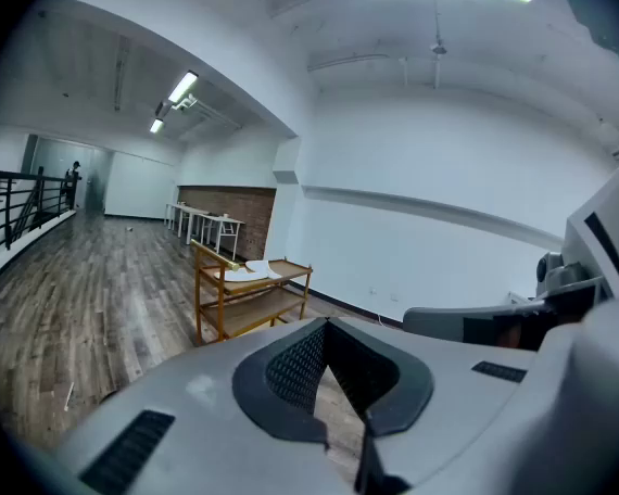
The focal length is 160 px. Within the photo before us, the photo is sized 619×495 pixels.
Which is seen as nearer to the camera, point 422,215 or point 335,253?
point 422,215

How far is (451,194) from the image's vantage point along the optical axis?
49.89 inches

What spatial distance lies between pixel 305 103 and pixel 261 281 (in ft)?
7.939

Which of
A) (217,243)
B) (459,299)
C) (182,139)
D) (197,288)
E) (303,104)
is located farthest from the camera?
(182,139)

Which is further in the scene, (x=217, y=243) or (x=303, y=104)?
(x=217, y=243)

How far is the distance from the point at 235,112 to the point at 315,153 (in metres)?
2.583

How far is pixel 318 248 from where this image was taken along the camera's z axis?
2.211 meters

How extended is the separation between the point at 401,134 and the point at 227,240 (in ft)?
11.661

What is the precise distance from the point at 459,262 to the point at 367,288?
1.083 m

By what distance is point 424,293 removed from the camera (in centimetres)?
155.0

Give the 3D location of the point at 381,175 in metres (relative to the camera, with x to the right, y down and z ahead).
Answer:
(0.795, -0.803, 1.631)

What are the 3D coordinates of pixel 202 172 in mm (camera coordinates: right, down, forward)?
(-2941, -2004, 3864)

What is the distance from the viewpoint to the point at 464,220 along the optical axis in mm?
1312

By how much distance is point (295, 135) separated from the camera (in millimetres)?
1965

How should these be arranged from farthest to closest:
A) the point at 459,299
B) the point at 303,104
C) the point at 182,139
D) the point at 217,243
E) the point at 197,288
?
the point at 182,139
the point at 217,243
the point at 303,104
the point at 459,299
the point at 197,288

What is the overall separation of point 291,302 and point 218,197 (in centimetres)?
357.6

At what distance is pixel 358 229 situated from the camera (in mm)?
1925

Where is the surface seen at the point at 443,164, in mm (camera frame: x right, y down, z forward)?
(1383, -860, 1279)

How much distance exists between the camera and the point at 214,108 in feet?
8.954

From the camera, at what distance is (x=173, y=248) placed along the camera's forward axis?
2.820 metres

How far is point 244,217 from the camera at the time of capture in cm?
305.4

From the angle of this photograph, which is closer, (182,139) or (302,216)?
(302,216)

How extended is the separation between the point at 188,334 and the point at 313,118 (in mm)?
2941
